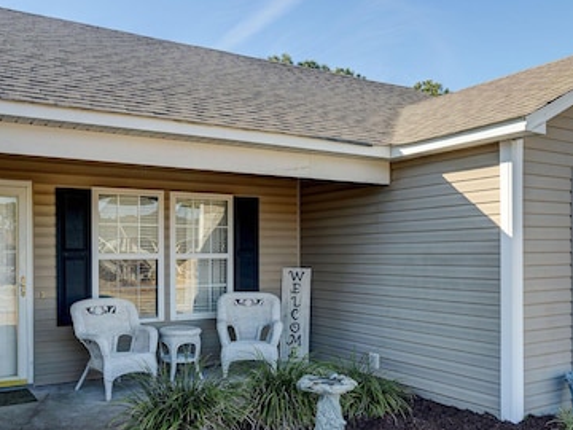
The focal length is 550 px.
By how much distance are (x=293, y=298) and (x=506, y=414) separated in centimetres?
292

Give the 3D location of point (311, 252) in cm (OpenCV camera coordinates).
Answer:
(34, 52, 752)

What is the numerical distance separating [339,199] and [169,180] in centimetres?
214

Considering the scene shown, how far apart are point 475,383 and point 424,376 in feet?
2.07

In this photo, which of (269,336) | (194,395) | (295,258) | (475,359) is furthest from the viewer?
(295,258)

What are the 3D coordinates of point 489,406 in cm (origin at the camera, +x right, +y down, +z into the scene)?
(182, 172, 481)

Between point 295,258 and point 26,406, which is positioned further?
point 295,258

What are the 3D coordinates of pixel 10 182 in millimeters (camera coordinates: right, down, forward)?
(-2956, -342, 5919)

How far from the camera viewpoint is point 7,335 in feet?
19.4

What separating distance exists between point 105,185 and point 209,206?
134 cm

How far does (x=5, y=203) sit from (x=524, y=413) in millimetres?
5599

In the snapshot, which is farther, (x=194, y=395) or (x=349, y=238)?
(x=349, y=238)

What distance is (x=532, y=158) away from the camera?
492cm

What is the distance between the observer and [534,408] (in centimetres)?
476

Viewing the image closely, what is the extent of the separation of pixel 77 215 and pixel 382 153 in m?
3.45

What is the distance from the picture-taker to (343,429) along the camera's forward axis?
13.5 feet

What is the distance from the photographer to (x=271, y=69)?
8.61m

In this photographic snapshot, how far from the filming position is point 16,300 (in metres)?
5.94

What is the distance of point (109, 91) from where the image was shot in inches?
195

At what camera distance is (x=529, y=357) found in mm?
4760

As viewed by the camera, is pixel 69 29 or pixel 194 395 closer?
pixel 194 395

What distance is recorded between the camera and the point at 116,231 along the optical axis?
21.3 feet

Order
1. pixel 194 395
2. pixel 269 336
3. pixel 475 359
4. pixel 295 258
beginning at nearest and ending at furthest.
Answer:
pixel 194 395 < pixel 475 359 < pixel 269 336 < pixel 295 258
